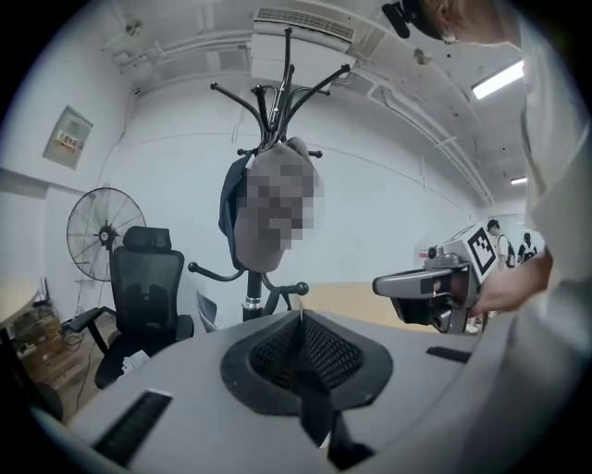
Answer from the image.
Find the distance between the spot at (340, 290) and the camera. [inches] 44.6 in.
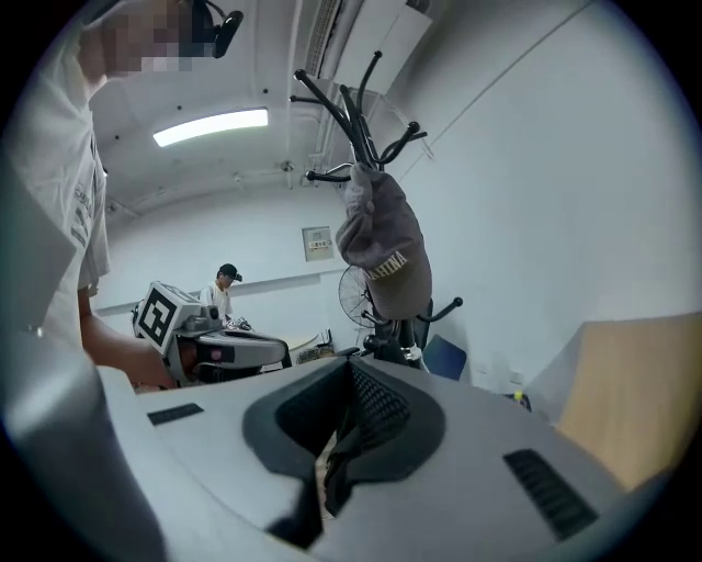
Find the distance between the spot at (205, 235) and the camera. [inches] 80.2 in.
